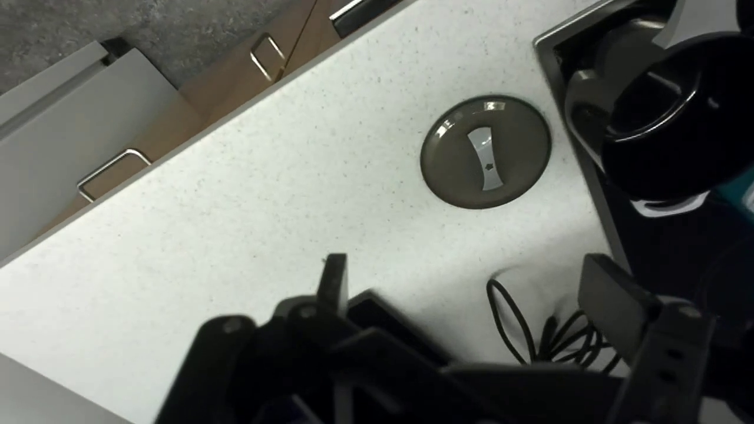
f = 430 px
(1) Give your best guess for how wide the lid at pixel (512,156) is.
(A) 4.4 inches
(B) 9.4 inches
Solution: A
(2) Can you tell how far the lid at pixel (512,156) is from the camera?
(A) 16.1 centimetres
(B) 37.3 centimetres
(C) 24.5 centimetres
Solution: B
